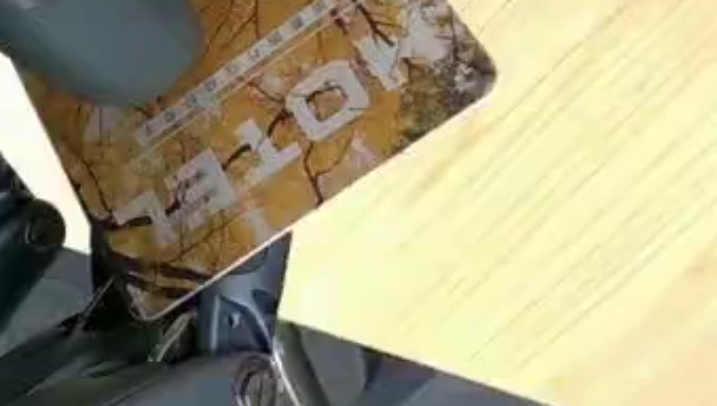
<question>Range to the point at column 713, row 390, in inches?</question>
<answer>19.8</answer>
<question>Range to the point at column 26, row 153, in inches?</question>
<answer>9.1</answer>
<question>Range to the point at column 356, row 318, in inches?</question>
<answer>13.5</answer>
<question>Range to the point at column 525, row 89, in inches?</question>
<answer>11.6</answer>
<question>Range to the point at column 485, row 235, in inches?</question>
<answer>13.3</answer>
